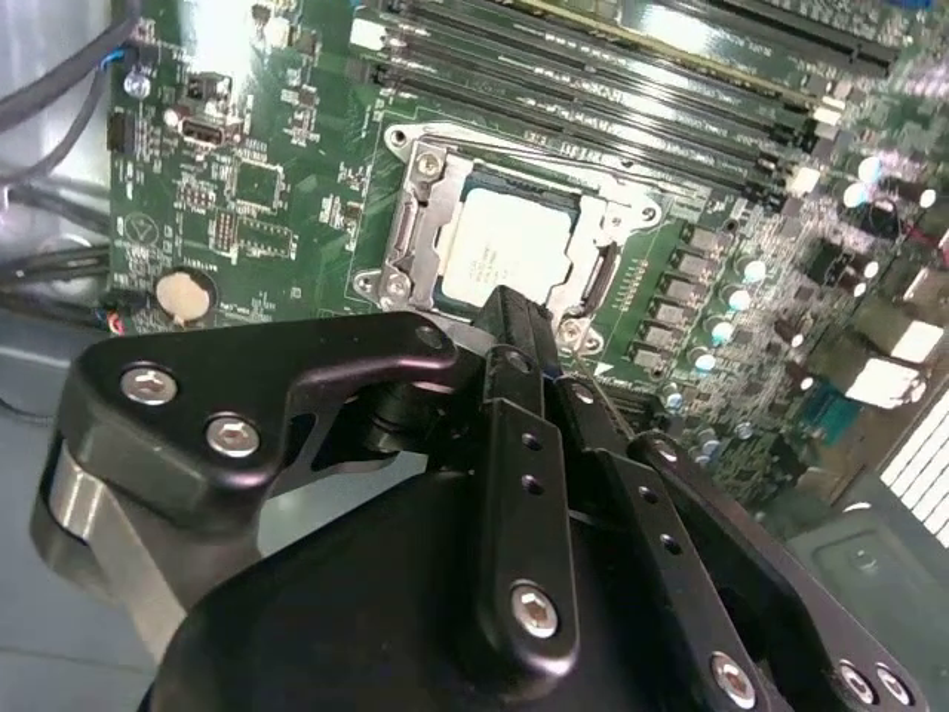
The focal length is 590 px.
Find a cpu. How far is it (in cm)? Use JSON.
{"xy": [504, 251], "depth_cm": 21.6}
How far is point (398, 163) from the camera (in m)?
0.209
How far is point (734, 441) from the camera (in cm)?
26.8
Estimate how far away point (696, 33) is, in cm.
18.9
